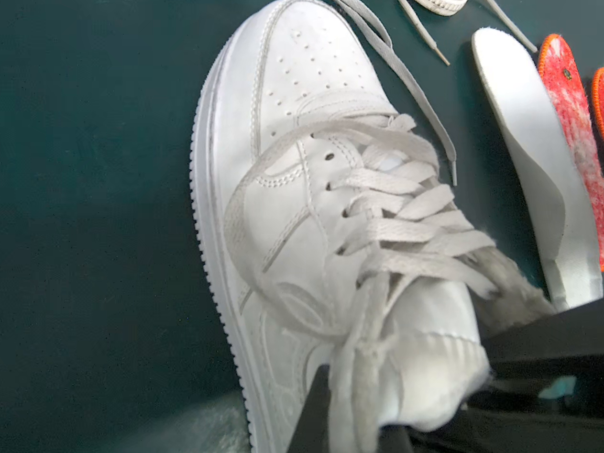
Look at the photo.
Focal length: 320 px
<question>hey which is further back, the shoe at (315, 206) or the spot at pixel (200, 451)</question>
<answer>spot at pixel (200, 451)</answer>
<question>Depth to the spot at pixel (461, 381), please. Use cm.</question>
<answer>8.1</answer>
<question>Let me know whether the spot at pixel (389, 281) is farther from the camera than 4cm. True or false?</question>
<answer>True</answer>
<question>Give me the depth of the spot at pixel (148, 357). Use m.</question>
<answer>0.157</answer>
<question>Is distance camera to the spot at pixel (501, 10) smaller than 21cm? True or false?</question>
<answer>False</answer>
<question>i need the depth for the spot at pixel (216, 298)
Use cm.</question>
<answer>14.8</answer>
